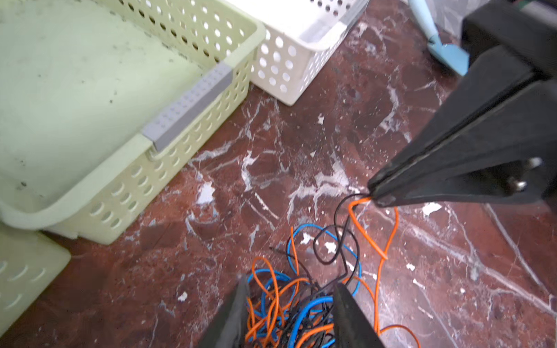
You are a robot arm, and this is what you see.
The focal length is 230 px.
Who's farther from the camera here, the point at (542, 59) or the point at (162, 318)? the point at (162, 318)
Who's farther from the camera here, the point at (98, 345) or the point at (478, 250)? the point at (478, 250)
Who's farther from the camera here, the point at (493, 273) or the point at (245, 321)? the point at (493, 273)
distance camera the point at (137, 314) 17.3 centimeters
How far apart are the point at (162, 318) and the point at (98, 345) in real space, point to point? 3.8 centimeters
